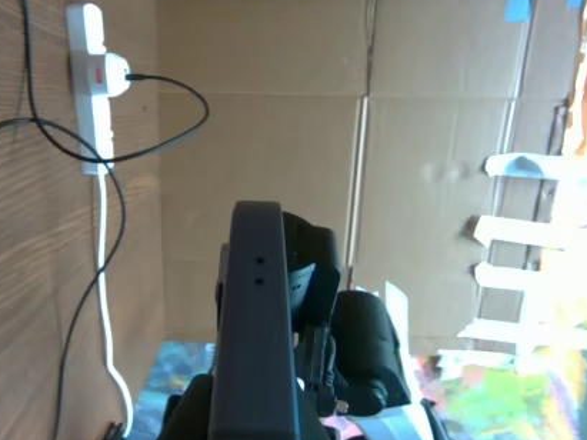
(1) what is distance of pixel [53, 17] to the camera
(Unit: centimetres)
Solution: 48.7 centimetres.
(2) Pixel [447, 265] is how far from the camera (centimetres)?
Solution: 109.9 centimetres.
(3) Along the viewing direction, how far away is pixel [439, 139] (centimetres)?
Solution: 103.0 centimetres.
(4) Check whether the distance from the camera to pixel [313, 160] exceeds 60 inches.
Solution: No.
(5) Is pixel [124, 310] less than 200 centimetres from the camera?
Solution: Yes.
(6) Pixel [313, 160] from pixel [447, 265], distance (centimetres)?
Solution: 38.7 centimetres.
